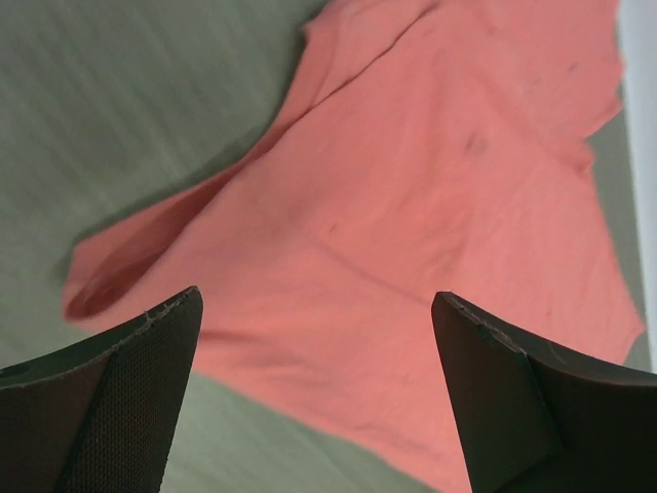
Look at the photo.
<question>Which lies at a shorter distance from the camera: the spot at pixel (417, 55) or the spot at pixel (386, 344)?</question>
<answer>spot at pixel (417, 55)</answer>
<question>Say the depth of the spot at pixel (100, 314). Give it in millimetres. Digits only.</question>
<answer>204</answer>
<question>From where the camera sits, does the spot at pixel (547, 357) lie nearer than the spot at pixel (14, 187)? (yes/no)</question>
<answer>Yes.</answer>
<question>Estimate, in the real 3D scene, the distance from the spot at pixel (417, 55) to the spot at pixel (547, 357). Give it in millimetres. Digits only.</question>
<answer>247</answer>
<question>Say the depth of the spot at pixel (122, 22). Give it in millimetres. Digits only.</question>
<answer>183</answer>
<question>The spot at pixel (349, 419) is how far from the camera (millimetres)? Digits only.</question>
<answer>314</answer>
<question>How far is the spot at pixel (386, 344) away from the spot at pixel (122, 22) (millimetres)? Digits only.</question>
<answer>265</answer>
